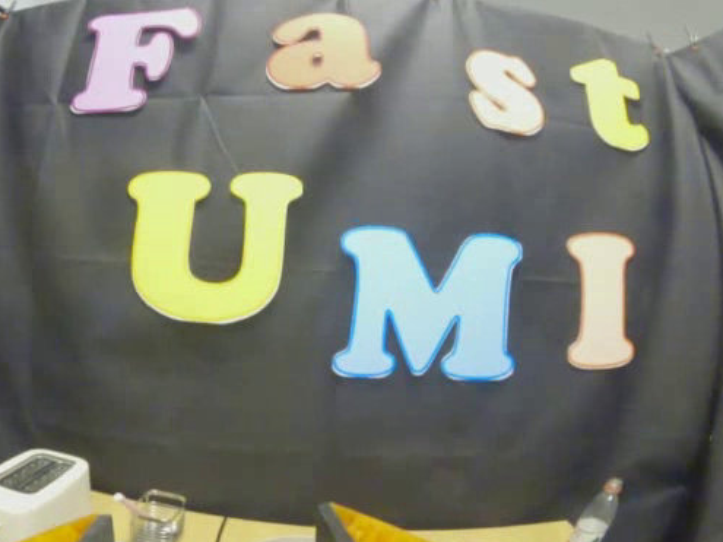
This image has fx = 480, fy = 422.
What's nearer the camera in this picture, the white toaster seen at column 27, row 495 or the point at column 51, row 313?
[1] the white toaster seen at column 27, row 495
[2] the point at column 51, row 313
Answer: 1
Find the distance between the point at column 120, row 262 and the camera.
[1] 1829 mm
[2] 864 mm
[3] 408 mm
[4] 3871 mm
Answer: 2
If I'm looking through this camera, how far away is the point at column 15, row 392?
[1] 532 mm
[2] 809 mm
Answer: 2
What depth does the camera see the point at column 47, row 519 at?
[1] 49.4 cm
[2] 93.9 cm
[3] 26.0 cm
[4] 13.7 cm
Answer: 1
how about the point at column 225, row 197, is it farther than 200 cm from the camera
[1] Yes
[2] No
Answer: 2
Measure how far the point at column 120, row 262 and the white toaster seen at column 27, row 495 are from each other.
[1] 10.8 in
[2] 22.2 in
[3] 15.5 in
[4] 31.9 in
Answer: 2
